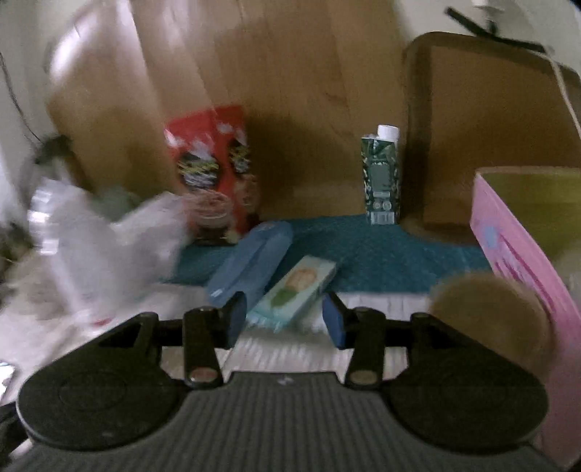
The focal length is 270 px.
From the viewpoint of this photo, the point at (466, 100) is 26 centimetres away.
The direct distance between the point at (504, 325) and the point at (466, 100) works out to 30 centimetres.
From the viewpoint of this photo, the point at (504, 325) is 10 centimetres away.
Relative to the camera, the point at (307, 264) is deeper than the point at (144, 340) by 19 centimetres.
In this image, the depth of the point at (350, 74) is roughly 30 centimetres.
